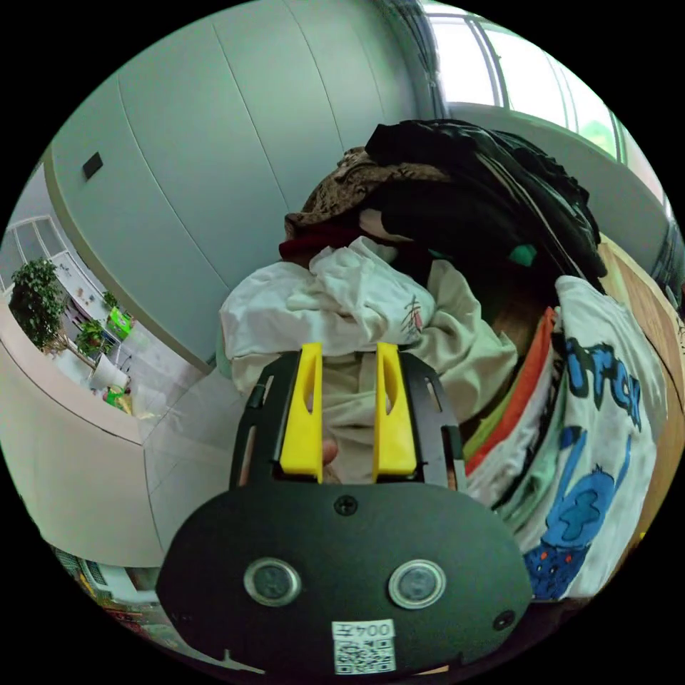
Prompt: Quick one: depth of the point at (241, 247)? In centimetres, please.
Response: 104.3 cm

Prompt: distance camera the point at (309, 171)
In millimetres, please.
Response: 1034 mm

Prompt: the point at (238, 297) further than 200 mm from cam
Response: yes

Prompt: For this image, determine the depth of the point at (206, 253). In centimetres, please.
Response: 90.3 cm

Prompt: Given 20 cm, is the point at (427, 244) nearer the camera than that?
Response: no

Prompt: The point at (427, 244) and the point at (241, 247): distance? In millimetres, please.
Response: 1118 mm

